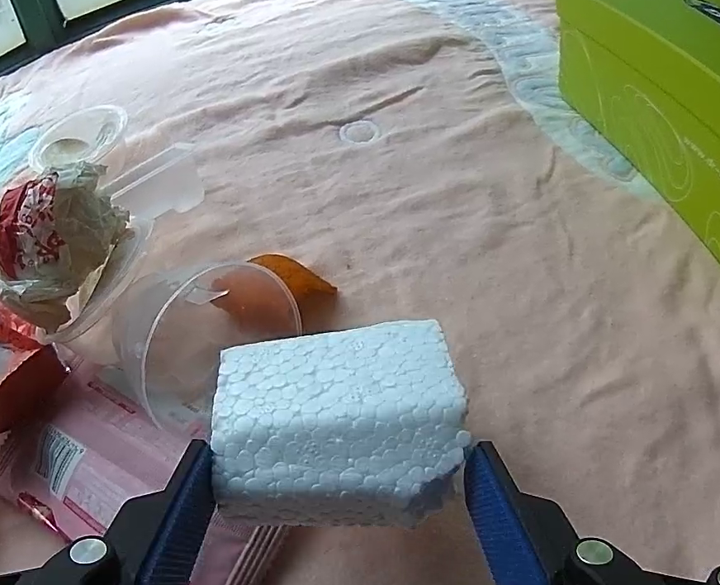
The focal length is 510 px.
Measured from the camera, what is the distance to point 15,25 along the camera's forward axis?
1.601ft

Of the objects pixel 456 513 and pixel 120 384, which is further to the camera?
pixel 120 384

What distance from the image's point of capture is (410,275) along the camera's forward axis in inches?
8.68

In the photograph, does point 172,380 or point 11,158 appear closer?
point 172,380

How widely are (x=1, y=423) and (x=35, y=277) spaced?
0.062m

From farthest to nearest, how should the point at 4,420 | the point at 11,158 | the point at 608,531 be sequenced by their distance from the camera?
1. the point at 11,158
2. the point at 4,420
3. the point at 608,531

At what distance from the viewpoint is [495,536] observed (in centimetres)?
9.1

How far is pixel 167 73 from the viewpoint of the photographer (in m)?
0.389

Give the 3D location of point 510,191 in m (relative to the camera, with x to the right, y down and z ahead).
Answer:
(0.078, -0.052, 0.251)

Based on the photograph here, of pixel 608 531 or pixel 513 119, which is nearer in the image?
pixel 608 531

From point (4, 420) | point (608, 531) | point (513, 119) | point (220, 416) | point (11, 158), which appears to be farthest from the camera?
point (11, 158)

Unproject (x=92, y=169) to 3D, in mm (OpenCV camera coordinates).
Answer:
(-103, -49, 175)

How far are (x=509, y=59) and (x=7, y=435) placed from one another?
40.4 cm

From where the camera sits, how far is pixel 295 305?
0.188 metres

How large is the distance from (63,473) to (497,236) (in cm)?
20.9

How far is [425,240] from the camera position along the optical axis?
23.3 cm

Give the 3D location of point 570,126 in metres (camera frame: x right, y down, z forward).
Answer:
(0.133, -0.106, 0.290)

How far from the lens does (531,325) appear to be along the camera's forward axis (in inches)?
7.81

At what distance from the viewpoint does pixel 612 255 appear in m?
0.219

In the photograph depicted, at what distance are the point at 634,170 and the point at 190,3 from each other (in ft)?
1.756

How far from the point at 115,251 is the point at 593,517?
0.199m

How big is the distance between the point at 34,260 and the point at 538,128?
27.6cm

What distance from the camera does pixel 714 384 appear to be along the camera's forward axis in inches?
6.67
